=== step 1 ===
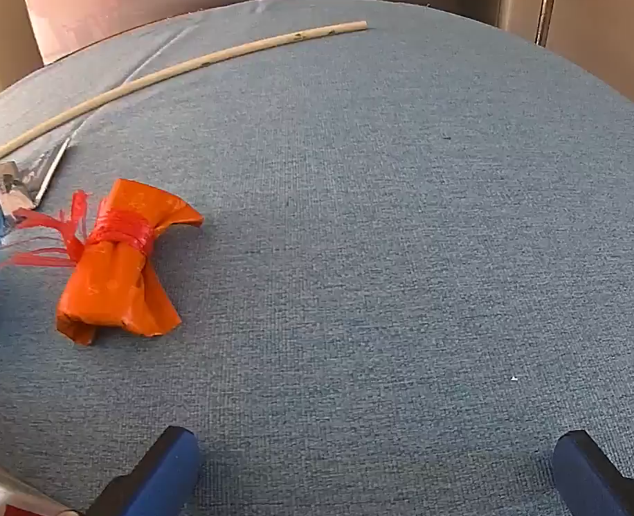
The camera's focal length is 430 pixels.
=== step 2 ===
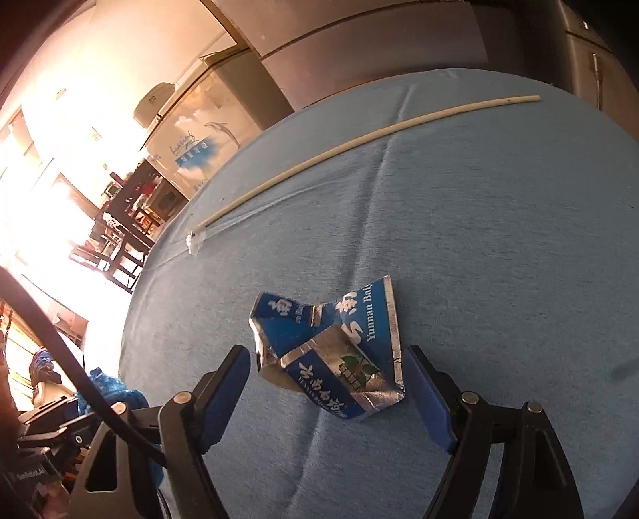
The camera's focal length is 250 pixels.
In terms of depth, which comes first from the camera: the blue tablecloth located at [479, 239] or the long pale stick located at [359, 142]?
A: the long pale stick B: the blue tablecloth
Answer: B
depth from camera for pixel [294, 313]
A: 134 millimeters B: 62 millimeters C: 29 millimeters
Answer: A
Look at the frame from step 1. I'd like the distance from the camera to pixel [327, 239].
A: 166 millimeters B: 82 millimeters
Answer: A
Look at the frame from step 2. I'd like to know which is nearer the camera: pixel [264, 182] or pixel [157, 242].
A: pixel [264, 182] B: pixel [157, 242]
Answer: A
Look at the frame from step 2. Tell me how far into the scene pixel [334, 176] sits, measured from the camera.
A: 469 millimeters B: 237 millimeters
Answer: B
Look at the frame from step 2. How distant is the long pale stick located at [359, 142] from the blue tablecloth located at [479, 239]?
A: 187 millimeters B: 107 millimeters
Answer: A
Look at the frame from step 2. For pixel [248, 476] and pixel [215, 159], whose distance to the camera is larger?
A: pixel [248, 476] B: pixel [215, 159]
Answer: B
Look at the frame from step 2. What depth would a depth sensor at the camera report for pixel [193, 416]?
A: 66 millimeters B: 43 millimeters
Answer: A
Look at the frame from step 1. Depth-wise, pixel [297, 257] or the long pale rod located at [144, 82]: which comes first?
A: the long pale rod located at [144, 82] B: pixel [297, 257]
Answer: B
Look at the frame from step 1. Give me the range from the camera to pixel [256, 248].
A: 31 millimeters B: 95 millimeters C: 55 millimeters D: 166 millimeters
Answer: D
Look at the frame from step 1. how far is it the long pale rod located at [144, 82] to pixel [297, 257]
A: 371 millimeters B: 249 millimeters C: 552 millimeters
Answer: B
